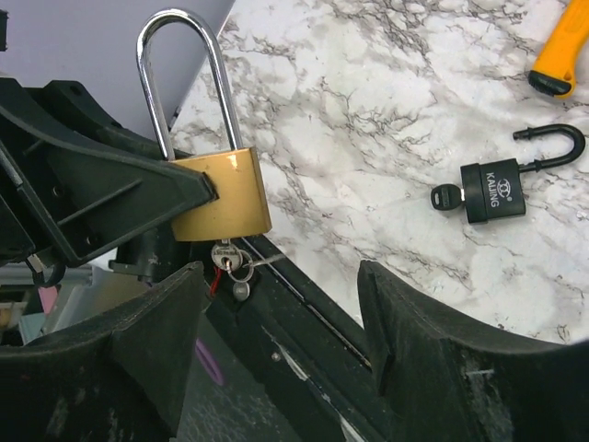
Tell me the distance from the viewpoint to the spot at pixel [86, 361]. [cm] Round it. Leave out the unit.
Answer: 7
Give the 3D distance separating the spot at pixel [49, 154] and the spot at pixel [85, 392]. [cm] Round it. Leave out the unit.
Answer: 16
what depth is the spot at pixel [250, 394] at
[cm] Round it. Leave out the unit.
Answer: 48
Please determine whether the spot at pixel [501, 409] is closer to the camera than the spot at pixel [49, 154]. (Y/N)
Answer: Y
